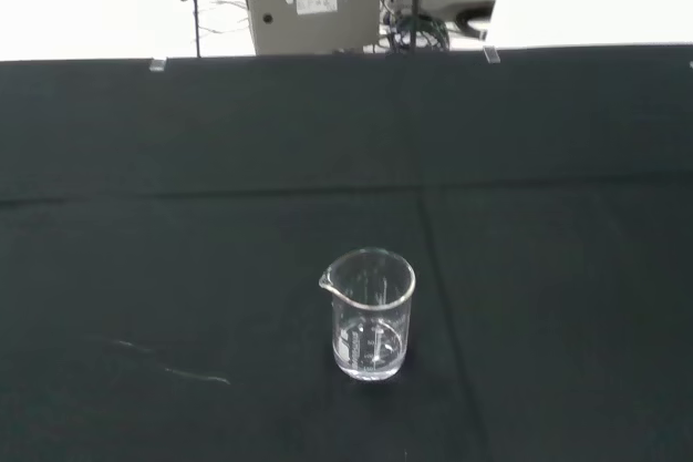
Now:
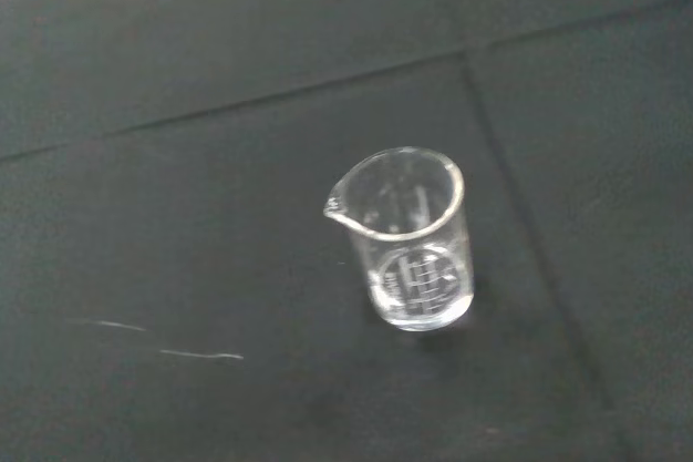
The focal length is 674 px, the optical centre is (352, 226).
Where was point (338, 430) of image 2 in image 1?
[297, 442]
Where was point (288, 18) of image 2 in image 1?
[287, 132]
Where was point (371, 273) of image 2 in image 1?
[340, 331]
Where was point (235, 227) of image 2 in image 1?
[231, 285]
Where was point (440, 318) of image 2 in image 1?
[380, 373]
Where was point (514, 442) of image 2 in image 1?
out of view
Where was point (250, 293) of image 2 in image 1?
[239, 335]
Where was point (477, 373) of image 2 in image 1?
[402, 415]
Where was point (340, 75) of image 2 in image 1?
[324, 185]
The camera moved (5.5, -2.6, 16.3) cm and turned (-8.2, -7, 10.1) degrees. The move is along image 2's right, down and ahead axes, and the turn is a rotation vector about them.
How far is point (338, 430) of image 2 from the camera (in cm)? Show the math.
Same point in image 1: (297, 442)
Lens distortion: small
Corrected for the turn = (297, 442) rotated by (8.2, 7, -10.1) degrees = (409, 339)
Shift in y = 339 − 430 = -91 px
Pixels from centre = 339 − 226 = 113 px
Depth = (focal length × move down − pixels from centre × move ahead) ÷ shift = (674 × (-2.6) − 113 × 16.3) ÷ (-91) = (-1752.4 − 1841.9) ÷ (-91) = -3594.3 ÷ (-91) = 39.5 cm
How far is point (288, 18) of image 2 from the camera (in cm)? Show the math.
Same point in image 1: (287, 132)
Lens distortion: small
Corrected for the turn = (287, 132) rotated by (8.2, 7, -10.1) degrees = (344, 38)
Shift in x = 344 − 288 = 56 px
Pixels from centre = 344 − 352 = -8 px
Depth = (focal length × move right − pixels from centre × move ahead) ÷ shift = (674 × 5.5 − (-8) × 16.3) ÷ 56 = (3707 − (-130.4)) ÷ 56 = 3837.4 ÷ 56 = 68.5 cm
